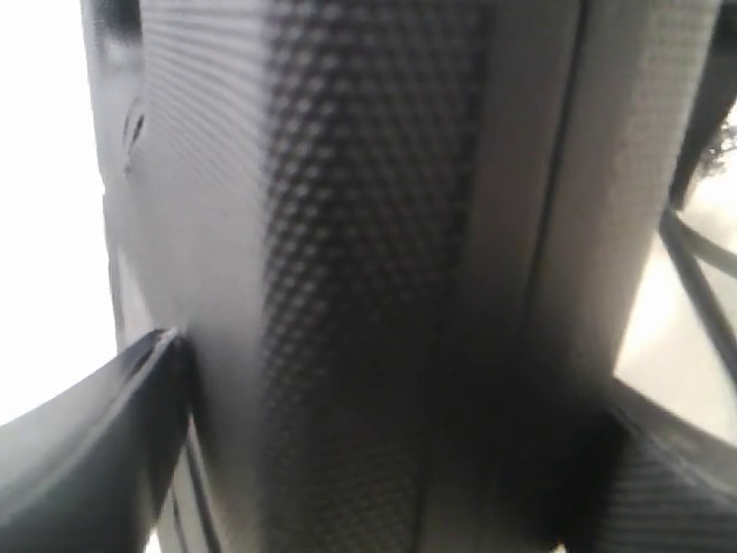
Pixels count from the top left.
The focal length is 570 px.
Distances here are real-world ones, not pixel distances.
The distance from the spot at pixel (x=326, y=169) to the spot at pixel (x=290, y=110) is 0.8 cm.
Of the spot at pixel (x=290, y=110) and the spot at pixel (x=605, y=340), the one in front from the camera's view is the spot at pixel (x=290, y=110).
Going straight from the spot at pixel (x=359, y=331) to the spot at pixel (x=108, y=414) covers 4.0 cm.
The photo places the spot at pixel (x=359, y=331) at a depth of 7.0 cm.
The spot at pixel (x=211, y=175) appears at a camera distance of 8.3 cm.
